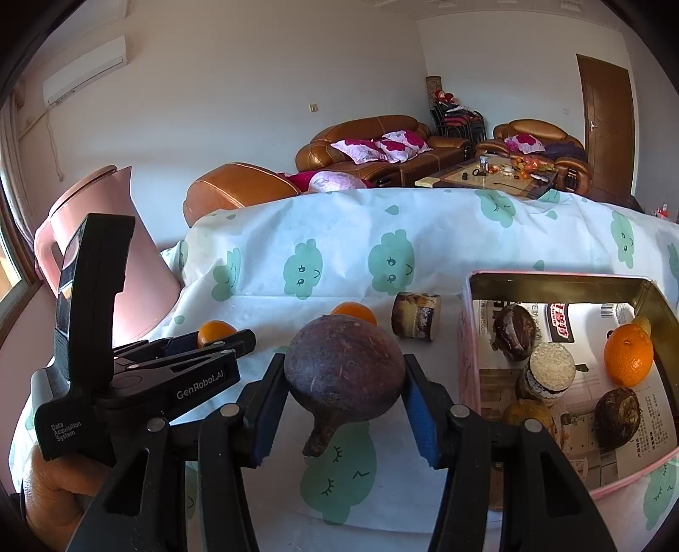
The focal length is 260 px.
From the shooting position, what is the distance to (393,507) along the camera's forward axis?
0.326 feet

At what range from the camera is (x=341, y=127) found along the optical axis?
2.363 metres

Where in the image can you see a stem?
[344, 374]

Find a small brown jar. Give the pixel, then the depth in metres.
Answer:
(416, 316), 0.172 metres

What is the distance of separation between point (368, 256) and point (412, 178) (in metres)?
2.212

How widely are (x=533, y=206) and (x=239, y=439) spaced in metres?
0.302

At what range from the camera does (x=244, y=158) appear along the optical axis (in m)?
2.052

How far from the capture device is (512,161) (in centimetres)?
158.6

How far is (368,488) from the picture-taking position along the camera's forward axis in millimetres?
111

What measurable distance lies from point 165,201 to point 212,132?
727 mm

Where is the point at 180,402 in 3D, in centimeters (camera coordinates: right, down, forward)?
(-7.5, 5.1, 9.6)

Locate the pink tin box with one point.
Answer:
[467,340]

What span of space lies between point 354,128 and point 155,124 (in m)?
2.009

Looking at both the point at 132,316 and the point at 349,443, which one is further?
the point at 132,316

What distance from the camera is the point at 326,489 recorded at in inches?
4.48

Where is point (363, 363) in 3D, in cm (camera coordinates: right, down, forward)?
(0.7, 2.5, 8.9)

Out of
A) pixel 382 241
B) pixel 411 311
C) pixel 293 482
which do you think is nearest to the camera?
pixel 293 482

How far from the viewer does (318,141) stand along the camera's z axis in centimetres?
231.9

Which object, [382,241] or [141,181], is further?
[141,181]

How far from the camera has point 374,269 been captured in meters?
0.244
